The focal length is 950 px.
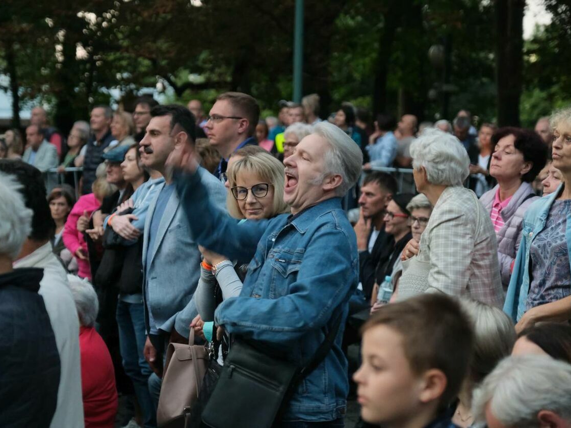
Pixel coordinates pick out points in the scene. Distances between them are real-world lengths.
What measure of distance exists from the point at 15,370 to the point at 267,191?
2.25 meters

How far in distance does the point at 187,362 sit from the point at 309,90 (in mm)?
13203

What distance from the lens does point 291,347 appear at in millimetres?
3762

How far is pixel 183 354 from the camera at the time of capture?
510cm

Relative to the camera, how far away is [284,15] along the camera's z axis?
60.7 ft

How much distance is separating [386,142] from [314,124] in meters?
8.92

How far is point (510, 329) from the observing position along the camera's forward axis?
370 centimetres

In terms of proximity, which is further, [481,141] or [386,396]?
[481,141]

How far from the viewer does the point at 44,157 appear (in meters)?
14.2

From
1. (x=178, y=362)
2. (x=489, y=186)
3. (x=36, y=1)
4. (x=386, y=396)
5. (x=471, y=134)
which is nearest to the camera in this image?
(x=386, y=396)

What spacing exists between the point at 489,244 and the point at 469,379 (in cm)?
157

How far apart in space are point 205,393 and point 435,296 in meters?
1.70

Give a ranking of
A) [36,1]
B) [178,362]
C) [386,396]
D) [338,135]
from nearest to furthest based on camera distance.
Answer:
1. [386,396]
2. [338,135]
3. [178,362]
4. [36,1]

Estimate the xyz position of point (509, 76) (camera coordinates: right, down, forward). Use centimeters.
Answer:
(396, -244, 1686)

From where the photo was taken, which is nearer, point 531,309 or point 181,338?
point 531,309

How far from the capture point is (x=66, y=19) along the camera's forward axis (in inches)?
744

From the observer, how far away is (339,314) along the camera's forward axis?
3912mm

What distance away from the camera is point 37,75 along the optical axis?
66.1 feet

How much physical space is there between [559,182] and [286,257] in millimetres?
2840

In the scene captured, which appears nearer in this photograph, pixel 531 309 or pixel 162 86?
pixel 531 309

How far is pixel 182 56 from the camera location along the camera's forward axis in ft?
62.8

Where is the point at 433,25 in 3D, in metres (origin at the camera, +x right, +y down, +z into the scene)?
(3.57, -4.57, 23.05)

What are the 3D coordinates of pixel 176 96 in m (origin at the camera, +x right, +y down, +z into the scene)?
(-2.86, -3.09, 24.90)
